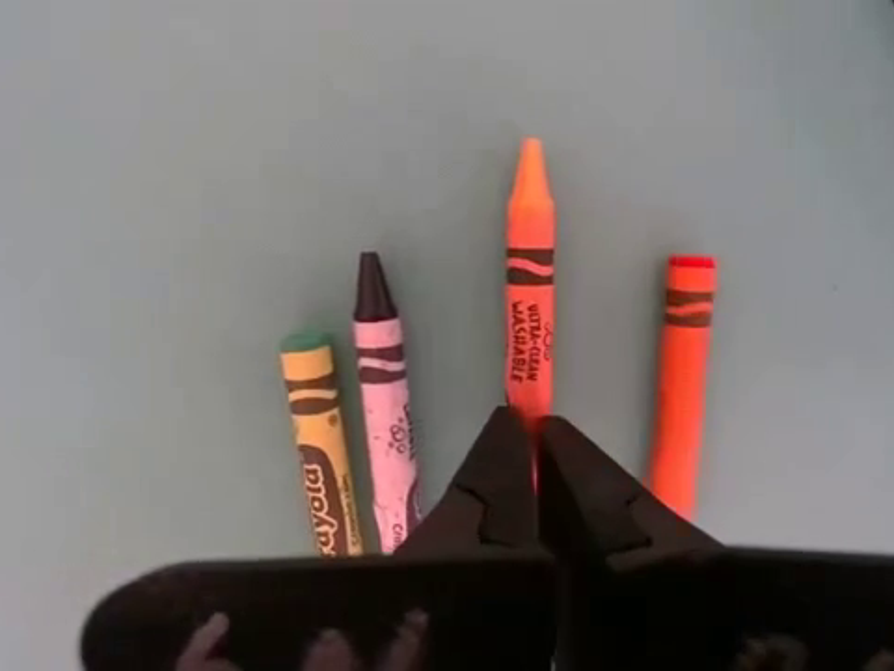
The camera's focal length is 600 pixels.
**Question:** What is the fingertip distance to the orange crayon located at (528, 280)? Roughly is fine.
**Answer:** 31 mm

